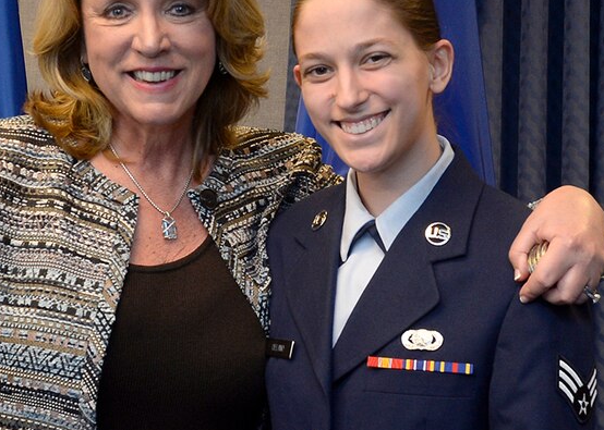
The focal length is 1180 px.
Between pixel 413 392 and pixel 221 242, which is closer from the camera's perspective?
pixel 413 392

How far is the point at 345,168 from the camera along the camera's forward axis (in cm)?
228

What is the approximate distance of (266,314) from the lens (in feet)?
5.31

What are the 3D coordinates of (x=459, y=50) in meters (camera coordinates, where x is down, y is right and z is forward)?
(-0.31, 0.30, 2.30)

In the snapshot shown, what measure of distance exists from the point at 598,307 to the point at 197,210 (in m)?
1.40

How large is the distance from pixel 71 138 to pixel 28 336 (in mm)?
321

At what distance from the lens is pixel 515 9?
2850mm

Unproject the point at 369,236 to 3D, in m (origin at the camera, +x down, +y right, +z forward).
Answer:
(0.03, 0.08, 1.49)

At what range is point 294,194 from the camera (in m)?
1.81

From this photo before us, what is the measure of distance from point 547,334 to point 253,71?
71 centimetres

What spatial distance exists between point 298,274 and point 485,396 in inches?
13.2

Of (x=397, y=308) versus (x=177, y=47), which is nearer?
(x=397, y=308)

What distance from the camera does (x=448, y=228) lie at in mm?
1424

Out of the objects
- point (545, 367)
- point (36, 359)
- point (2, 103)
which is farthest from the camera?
point (2, 103)

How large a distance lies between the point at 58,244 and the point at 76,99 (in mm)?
261

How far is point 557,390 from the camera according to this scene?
4.19ft

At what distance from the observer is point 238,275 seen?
64.6 inches

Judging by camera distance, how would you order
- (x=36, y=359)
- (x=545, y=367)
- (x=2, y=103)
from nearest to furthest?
(x=545, y=367)
(x=36, y=359)
(x=2, y=103)

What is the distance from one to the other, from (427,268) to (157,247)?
17.1 inches

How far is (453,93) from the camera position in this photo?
2254mm

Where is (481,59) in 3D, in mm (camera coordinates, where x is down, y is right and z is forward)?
(-308, 354, 2393)

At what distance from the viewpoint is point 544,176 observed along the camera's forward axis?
2818 mm
